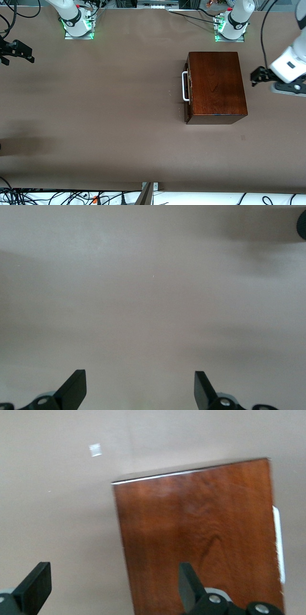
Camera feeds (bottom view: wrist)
the handle located at <277, 544> offset from the gripper tips along pointing direction	18.8 centimeters
the handle located at <277, 544> side relative to gripper (left/right)	right
